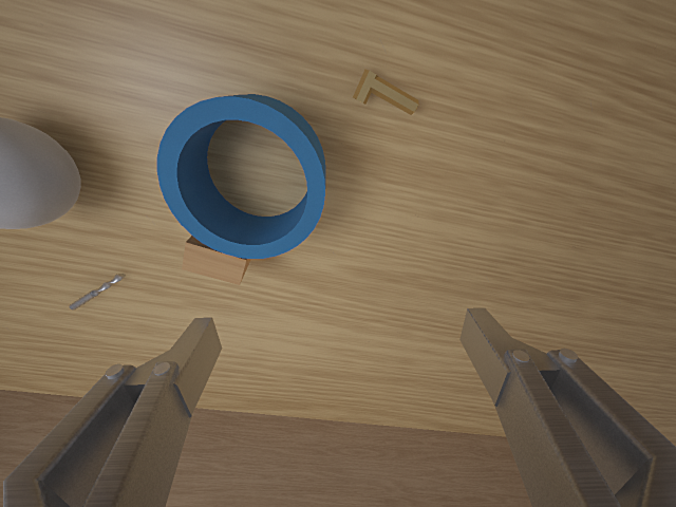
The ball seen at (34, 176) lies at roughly 0.162 m from the camera.
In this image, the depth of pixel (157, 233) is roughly 0.235 m.
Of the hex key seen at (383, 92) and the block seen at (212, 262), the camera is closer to the hex key.
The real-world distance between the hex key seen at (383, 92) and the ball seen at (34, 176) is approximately 0.212 m.
